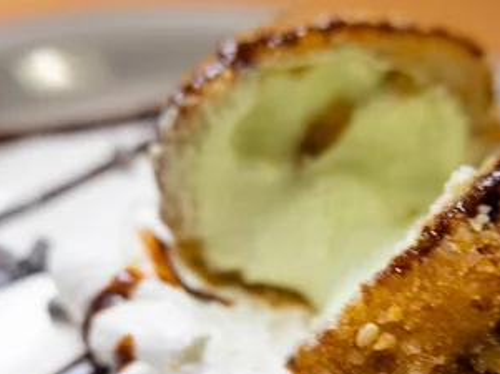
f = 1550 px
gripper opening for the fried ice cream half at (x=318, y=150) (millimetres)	69
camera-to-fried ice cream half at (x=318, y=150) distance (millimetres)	306
